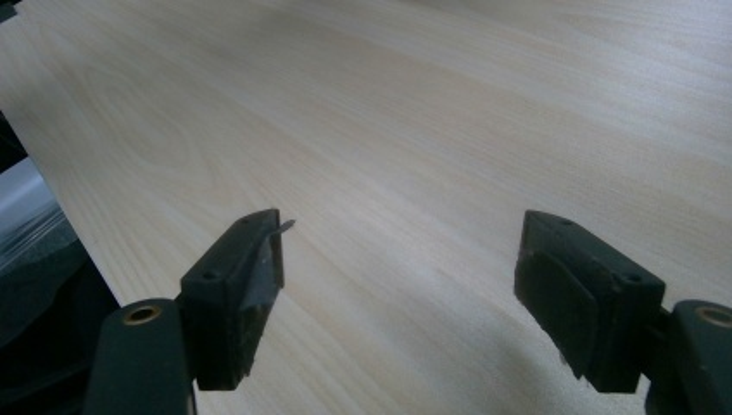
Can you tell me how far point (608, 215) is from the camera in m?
0.137

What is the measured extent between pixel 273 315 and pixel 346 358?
0.110 ft

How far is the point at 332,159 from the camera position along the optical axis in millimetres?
181

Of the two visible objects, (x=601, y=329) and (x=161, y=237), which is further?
(x=161, y=237)

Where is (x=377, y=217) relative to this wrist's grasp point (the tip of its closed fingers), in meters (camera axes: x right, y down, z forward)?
(-0.004, -0.002, 0.046)

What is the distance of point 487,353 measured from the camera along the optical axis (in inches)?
4.74

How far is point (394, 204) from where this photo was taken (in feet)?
0.524

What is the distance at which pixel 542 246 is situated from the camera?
0.273 feet

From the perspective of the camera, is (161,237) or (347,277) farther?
(161,237)

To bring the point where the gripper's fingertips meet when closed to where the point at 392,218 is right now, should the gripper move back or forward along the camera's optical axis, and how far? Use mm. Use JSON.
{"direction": "forward", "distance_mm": 44}

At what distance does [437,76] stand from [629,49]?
3.62 inches

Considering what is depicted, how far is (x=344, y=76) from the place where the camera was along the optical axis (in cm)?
21.6

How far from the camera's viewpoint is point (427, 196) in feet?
0.521

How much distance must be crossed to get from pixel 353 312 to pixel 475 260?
4.9 centimetres

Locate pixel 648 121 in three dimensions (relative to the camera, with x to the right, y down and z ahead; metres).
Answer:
(0.118, -0.036, 0.156)

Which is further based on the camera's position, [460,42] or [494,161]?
[460,42]

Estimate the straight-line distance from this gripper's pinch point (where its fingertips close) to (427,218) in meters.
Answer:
0.044

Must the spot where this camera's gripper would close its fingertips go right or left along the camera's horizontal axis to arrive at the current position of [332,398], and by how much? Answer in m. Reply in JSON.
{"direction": "left", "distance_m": 0.020}

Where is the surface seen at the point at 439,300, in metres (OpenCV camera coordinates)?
(0.026, 0.033, 0.133)

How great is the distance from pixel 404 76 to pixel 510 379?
155mm

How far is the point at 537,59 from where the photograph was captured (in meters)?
0.190

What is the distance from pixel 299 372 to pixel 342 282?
35 mm

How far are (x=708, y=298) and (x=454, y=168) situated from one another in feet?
0.309

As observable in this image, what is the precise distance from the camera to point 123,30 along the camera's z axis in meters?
0.314

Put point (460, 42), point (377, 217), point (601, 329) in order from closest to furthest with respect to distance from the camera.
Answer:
1. point (601, 329)
2. point (377, 217)
3. point (460, 42)

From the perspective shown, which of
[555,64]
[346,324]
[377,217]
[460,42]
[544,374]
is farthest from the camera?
[460,42]

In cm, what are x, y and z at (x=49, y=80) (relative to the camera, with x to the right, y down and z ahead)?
(-24.8, -10.0, 29.3)
